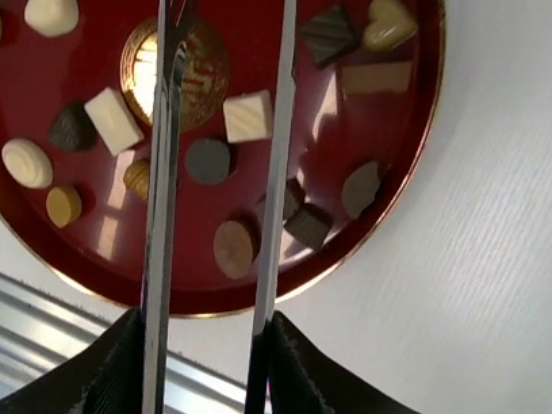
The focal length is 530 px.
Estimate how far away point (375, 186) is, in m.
0.293
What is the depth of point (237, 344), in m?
0.364
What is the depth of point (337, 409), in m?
0.079
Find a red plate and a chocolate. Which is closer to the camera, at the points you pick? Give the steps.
Red plate: at (10, 88), depth: about 35.4 cm
Chocolate: at (330, 38), depth: about 27.8 cm
Compare the depths: 27.8 < 35.4
Answer: chocolate
